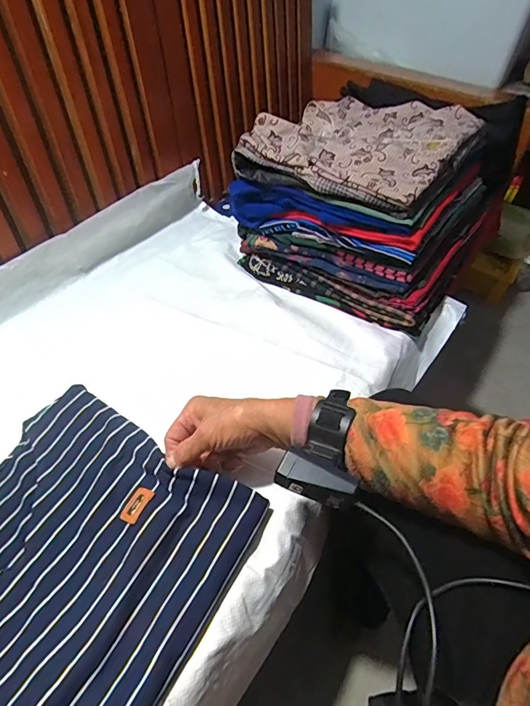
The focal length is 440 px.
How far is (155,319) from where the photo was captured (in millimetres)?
656

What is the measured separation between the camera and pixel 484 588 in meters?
0.361

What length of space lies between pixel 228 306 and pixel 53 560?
407mm

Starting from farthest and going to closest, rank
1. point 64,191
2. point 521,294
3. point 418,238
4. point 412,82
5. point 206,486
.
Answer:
point 521,294 > point 412,82 > point 64,191 > point 418,238 > point 206,486

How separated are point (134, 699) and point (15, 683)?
97 millimetres

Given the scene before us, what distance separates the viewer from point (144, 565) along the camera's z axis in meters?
0.387

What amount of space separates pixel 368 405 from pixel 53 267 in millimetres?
512

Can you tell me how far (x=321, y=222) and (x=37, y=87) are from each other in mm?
410

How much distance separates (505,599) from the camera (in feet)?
1.161

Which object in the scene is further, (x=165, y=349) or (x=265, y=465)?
(x=165, y=349)

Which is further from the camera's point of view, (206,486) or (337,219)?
(337,219)

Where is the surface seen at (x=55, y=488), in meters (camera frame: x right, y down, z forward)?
(-0.212, 0.137, 0.441)

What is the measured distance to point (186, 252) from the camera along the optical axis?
0.752 meters

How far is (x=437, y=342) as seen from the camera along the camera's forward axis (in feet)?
2.217

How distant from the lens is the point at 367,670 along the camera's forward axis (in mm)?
682

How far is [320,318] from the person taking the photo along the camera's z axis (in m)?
0.664

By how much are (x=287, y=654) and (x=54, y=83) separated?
2.920 feet

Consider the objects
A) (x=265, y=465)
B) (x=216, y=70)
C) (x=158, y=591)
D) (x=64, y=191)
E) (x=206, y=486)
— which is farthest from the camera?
(x=216, y=70)

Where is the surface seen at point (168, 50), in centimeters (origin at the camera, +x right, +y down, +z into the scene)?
(-15.5, -48.4, 69.7)

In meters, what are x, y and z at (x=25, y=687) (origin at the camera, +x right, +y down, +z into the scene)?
(-0.183, 0.255, 0.333)

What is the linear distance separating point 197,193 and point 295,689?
84.0 cm

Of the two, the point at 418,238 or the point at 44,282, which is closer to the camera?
the point at 418,238

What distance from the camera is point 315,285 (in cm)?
69.1
